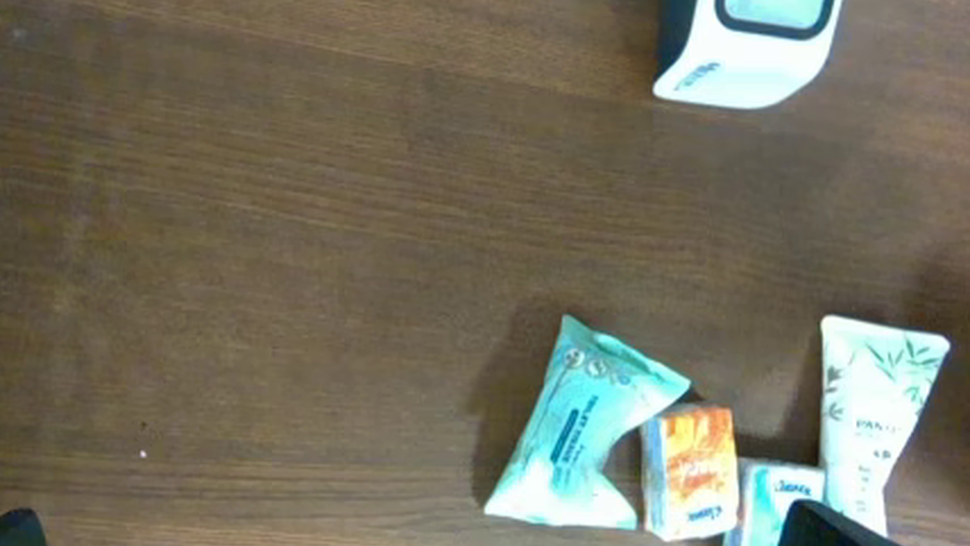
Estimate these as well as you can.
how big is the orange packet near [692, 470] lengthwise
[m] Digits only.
0.079
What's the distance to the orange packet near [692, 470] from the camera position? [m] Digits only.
0.438
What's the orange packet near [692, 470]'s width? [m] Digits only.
0.056
